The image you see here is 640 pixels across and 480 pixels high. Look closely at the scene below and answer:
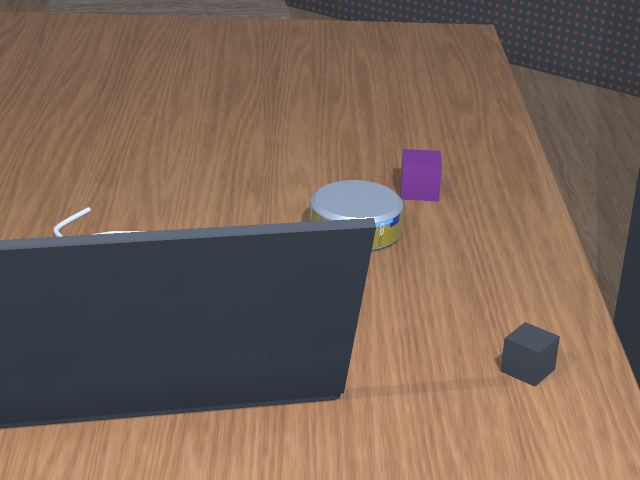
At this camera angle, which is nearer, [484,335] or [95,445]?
[95,445]

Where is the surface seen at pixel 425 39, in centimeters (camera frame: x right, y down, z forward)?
(13.8, -26.2, 164.1)

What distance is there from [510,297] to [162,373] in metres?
0.340

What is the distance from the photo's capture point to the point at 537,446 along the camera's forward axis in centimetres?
88.9

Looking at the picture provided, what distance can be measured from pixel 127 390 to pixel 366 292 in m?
0.266

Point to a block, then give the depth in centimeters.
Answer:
(529,354), 94.6 centimeters

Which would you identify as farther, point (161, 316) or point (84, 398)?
point (84, 398)

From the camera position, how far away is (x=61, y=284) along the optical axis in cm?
77.9

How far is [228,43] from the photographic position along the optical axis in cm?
160.3

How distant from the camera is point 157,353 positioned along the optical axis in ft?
2.789

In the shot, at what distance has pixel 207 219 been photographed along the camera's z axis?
3.861ft

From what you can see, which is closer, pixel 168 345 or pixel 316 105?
pixel 168 345

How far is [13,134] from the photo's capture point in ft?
4.375

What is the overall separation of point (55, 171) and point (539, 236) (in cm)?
48.3

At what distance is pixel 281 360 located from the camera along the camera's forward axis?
880 millimetres

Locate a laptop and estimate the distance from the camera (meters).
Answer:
(178, 319), 0.825 meters

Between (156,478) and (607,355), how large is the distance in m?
0.376

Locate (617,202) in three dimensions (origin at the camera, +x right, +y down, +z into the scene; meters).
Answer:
(0.636, -0.080, 2.680)

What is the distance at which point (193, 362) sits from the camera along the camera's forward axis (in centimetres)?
86.5
